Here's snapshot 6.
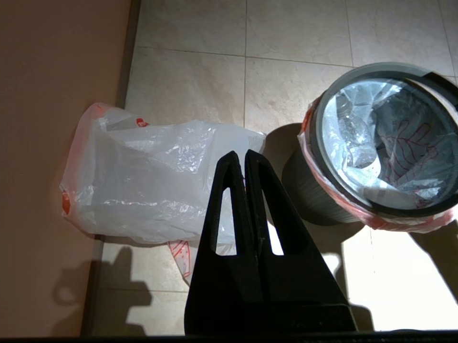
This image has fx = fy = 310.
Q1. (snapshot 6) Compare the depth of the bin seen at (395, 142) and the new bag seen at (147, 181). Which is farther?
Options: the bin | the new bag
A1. the bin

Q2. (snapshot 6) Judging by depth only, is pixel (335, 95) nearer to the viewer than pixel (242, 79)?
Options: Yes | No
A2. Yes

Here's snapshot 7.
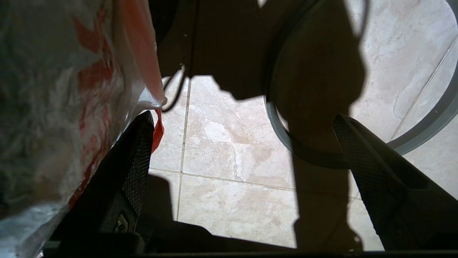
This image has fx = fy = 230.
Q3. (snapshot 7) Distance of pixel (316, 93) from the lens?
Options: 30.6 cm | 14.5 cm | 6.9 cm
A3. 30.6 cm

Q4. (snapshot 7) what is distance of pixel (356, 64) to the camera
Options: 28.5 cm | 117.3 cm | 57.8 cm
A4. 28.5 cm

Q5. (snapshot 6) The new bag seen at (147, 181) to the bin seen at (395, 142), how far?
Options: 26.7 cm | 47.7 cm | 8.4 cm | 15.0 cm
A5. 47.7 cm

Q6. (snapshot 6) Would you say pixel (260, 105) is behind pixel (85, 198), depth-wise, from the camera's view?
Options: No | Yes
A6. Yes

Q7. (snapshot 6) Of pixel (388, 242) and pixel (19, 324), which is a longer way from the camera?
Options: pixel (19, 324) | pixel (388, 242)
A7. pixel (388, 242)

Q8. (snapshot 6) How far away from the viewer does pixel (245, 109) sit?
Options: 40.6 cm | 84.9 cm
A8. 84.9 cm

